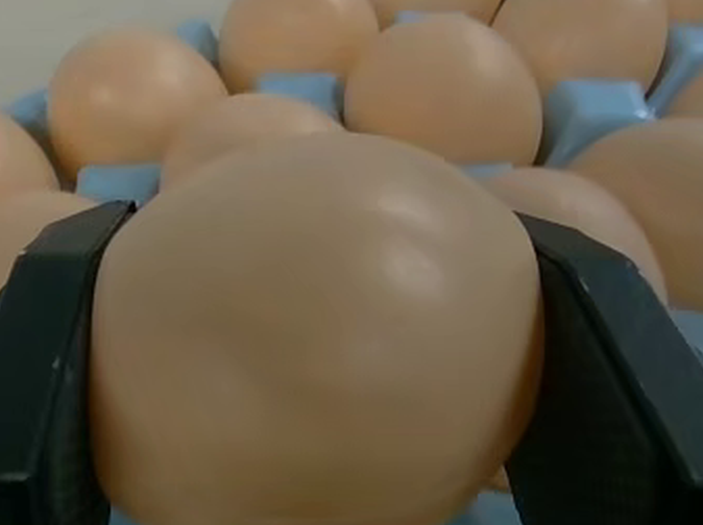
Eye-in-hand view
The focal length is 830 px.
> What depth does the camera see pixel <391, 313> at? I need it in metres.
That's 0.069 metres.
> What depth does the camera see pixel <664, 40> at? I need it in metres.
That's 0.198 metres.
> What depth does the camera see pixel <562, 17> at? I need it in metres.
That's 0.189 metres.
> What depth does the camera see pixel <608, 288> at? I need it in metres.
That's 0.076 metres.
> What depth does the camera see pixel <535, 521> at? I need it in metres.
That's 0.084 metres.
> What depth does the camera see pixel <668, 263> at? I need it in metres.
That's 0.149 metres.
